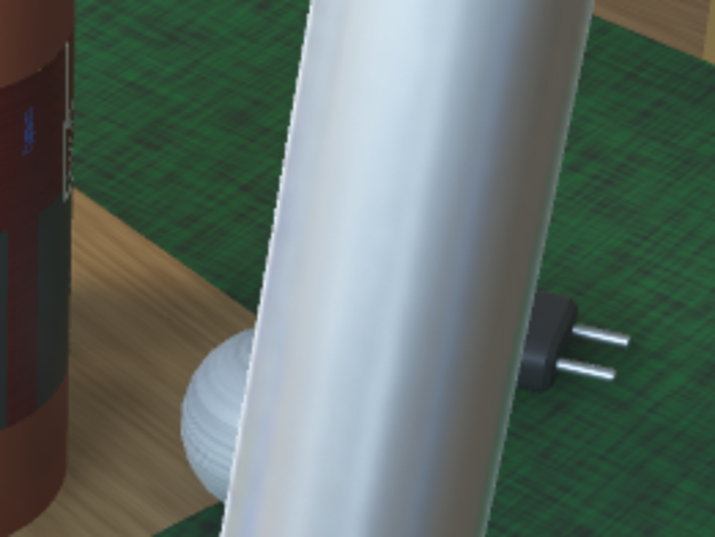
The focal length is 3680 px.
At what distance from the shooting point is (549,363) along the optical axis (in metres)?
1.125

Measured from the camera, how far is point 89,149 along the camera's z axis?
1.232 m

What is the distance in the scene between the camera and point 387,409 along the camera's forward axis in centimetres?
61.4

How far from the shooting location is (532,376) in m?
1.128

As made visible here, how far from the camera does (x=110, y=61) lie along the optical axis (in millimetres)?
1278

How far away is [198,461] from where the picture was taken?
1.055 metres
